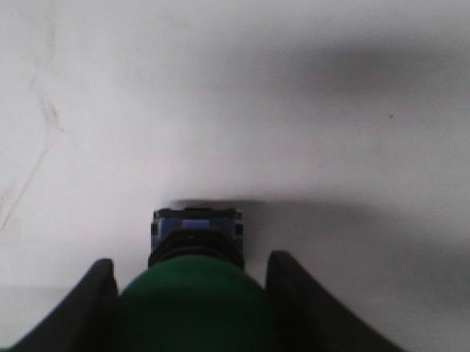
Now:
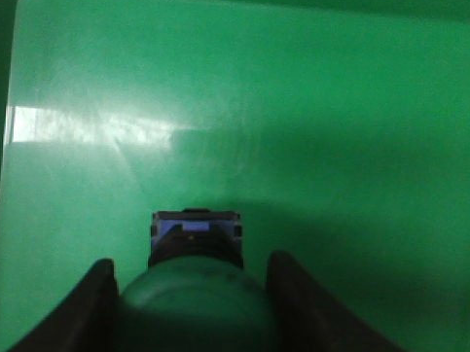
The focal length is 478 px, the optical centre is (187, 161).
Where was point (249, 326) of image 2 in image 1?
moved
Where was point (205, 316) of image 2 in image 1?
moved
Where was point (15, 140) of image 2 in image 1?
out of view
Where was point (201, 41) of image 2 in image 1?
out of view
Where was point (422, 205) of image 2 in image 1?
out of view
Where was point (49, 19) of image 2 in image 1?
out of view
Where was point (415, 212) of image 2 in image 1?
out of view
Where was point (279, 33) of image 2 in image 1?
out of view
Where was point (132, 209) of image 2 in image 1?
out of view
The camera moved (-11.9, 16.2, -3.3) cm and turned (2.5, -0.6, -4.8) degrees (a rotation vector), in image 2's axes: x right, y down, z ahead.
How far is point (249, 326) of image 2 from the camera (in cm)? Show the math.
In image 1: it moved, so can't triangulate
Depth by eye ≈ 9.0 cm
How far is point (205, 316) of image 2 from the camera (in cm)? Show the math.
In image 1: it moved, so can't triangulate
Depth by eye ≈ 9.1 cm
